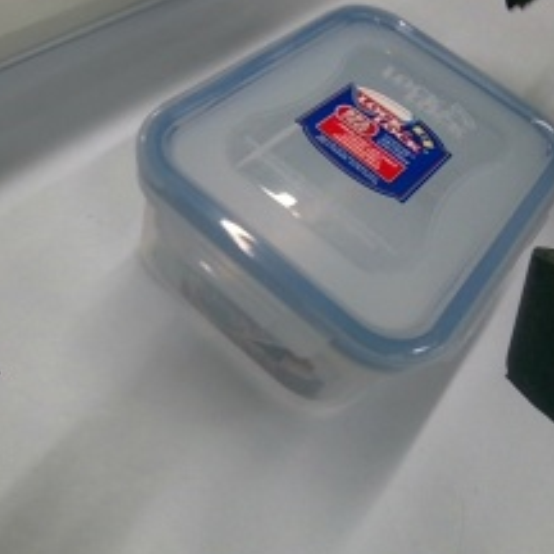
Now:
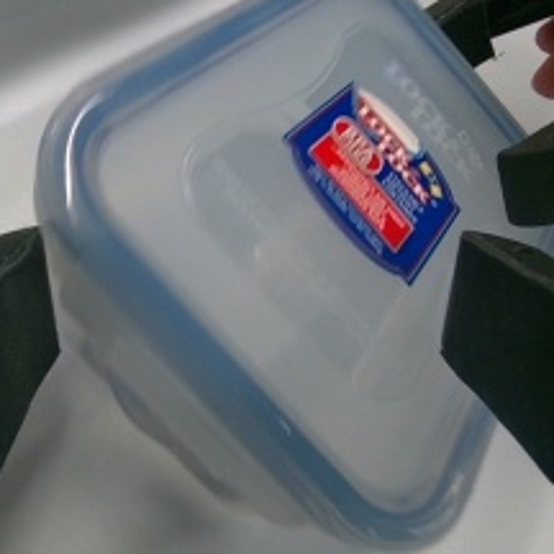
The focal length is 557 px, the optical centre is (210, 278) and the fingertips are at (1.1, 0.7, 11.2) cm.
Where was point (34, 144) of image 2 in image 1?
[133, 146]
